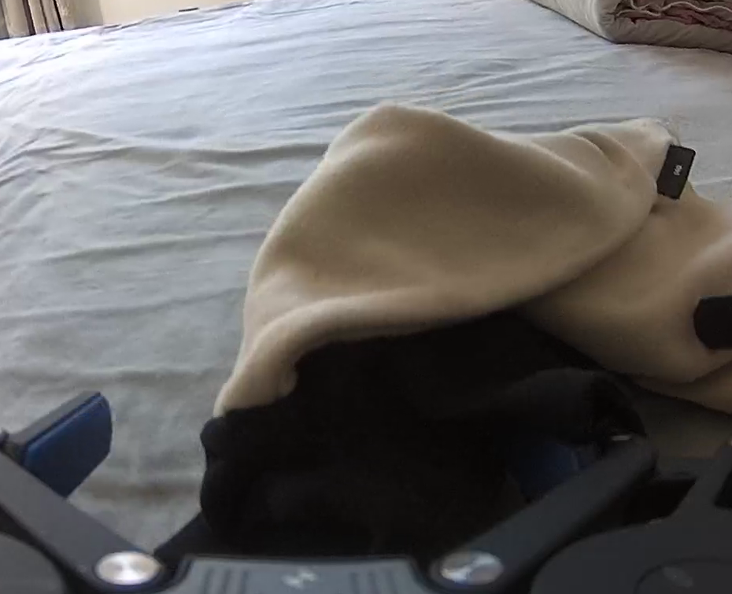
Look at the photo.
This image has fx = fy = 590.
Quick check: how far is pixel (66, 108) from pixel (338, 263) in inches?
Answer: 26.5 inches
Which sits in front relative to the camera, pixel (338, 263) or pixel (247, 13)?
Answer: Pixel (338, 263)
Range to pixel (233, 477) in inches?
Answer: 5.3 inches
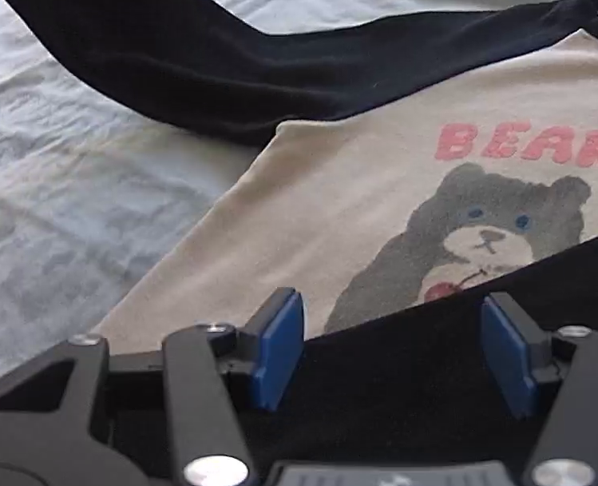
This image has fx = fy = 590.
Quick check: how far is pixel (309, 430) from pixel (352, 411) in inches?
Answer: 0.6 inches
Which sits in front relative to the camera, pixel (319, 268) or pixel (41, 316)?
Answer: Pixel (319, 268)
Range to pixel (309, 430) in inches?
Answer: 7.7 inches
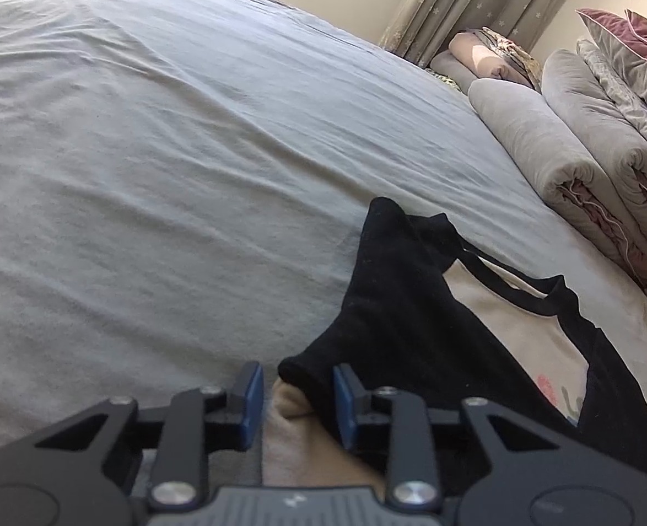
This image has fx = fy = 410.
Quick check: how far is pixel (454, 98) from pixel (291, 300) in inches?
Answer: 42.8 inches
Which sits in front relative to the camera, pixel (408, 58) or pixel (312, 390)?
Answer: Pixel (312, 390)
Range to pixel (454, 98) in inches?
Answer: 42.6 inches
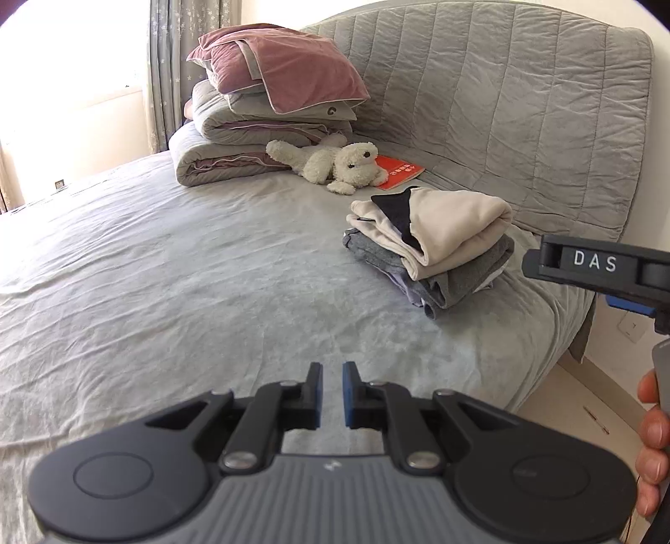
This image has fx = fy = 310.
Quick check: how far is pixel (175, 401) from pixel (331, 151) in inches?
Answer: 29.2 inches
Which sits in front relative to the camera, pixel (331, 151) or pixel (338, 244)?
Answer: Pixel (338, 244)
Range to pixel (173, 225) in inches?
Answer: 25.1 inches
